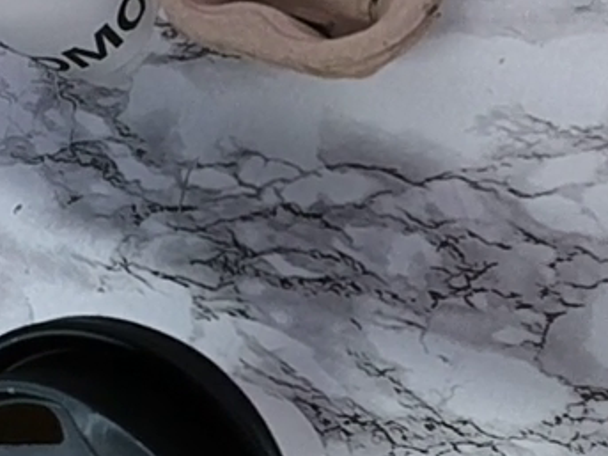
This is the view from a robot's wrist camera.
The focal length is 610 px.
**Question:** Point (319, 249) is how far from the camera? Roughly is fine.
**Answer:** 9 inches.

**Question:** What's the distance from my viewpoint to point (314, 187)? Roughly is fine.
**Answer:** 9 inches.

**Question:** Would you say point (483, 424) sits under 6 inches away from the camera? (Y/N)
**Answer:** N.

**Question:** Would you say point (452, 323) is behind point (252, 439), depth-wise, from the camera's view? (Y/N)
**Answer:** Y.

**Question:** Along the viewing direction, how far away is point (280, 323)? Roughly is fine.
**Answer:** 9 inches.

